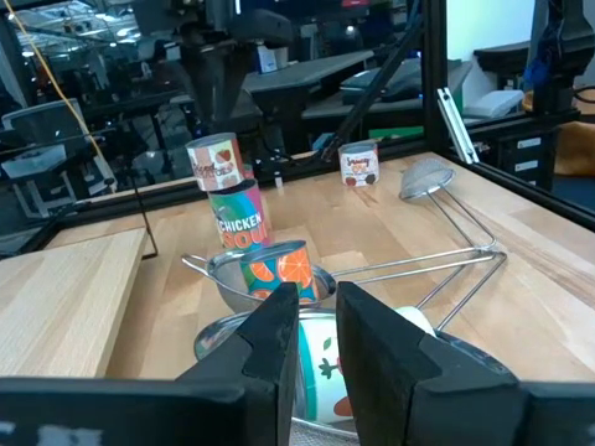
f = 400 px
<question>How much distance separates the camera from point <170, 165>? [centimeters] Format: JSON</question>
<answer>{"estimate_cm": 340.4}</answer>
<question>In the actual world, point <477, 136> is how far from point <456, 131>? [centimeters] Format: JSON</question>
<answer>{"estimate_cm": 9.8}</answer>
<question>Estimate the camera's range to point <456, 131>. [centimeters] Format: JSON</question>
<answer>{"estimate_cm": 70.7}</answer>
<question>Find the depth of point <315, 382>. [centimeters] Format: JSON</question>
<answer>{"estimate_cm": 22.6}</answer>
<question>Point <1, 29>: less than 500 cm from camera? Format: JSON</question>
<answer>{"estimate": true}</answer>
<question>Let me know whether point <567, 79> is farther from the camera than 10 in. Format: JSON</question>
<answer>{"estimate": true}</answer>
